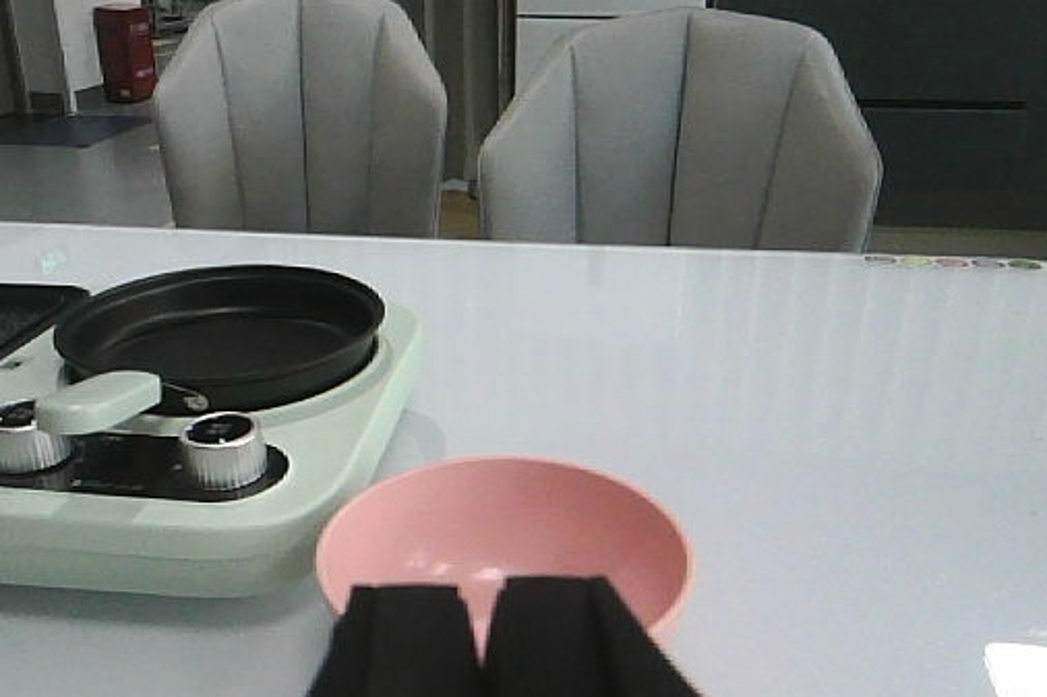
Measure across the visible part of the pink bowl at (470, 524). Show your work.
Physical size ~ 13.1 cm
Edge pixels: (317, 553), (690, 553)
Size in the image = 690 - 317 = 373 px
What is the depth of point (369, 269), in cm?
84.3
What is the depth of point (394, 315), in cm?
57.4
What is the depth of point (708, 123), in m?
1.298
